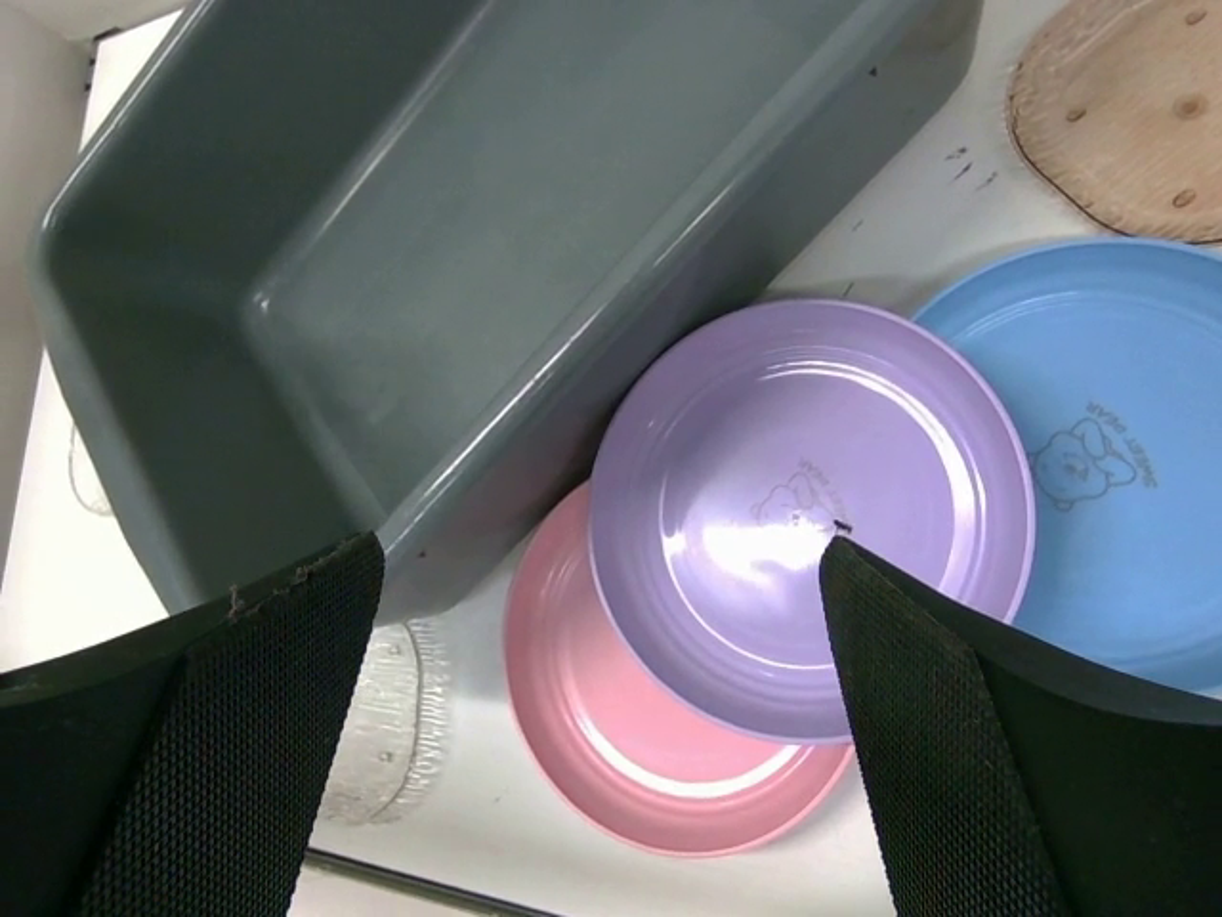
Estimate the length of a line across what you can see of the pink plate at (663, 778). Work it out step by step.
Actual span ≈ 18.4 cm
Edge pixels: (514, 581), (773, 835)
Span in pixels = √((773 − 514)² + (835 − 581)²) = 363 px
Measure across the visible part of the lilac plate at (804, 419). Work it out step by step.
Actual span ≈ 19.5 cm
Edge pixels: (627, 639), (982, 380)
Span in pixels = √((982 − 627)² + (639 − 380)²) = 439 px
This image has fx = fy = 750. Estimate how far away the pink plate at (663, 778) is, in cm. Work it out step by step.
Depth = focal length × actual span / span in pixels = 750 × 18.4 / 363 = 38.0 cm
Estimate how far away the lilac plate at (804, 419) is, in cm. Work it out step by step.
Depth = focal length × actual span / span in pixels = 750 × 19.5 / 439 = 33.3 cm
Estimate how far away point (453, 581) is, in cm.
40.5
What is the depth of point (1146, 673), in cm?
30.7
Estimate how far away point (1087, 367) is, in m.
0.338
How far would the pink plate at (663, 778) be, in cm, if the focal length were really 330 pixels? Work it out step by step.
Depth = focal length × actual span / span in pixels = 330 × 18.4 / 363 = 16.7 cm
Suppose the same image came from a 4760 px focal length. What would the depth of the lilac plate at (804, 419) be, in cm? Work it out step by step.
Depth = focal length × actual span / span in pixels = 4760 × 19.5 / 439 = 211.4 cm
